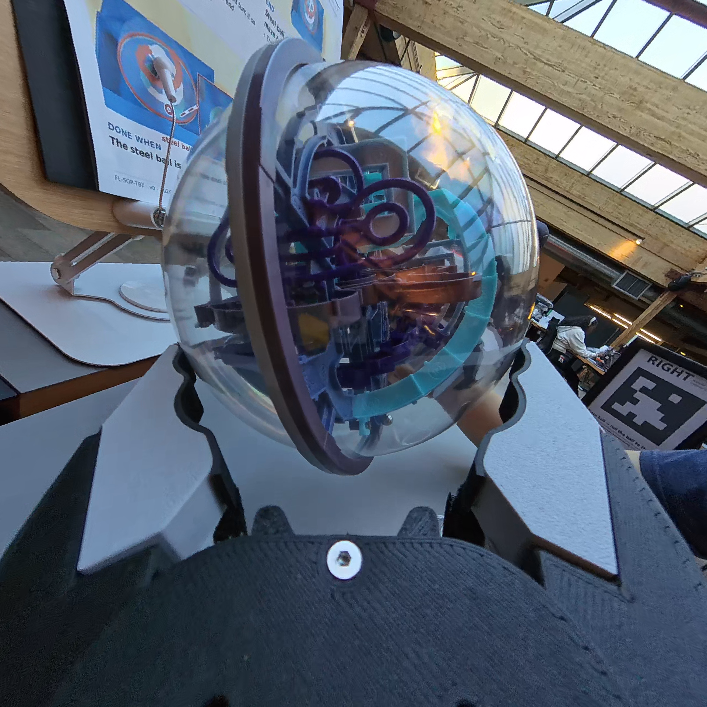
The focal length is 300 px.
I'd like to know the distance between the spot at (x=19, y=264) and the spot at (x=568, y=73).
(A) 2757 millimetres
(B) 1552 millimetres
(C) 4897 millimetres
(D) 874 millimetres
(C) 4897 millimetres
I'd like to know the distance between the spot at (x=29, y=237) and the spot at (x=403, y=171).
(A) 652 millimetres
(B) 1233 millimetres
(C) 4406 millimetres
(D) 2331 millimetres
(D) 2331 millimetres
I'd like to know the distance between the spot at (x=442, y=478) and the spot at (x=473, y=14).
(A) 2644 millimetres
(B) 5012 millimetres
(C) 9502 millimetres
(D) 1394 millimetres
(B) 5012 millimetres
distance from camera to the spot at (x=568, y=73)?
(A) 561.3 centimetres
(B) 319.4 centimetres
(B) 319.4 centimetres
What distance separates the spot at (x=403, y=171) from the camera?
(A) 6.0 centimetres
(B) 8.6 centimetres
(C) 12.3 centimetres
(B) 8.6 centimetres
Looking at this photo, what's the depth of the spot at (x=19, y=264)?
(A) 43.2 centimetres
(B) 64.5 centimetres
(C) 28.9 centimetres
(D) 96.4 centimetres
(C) 28.9 centimetres
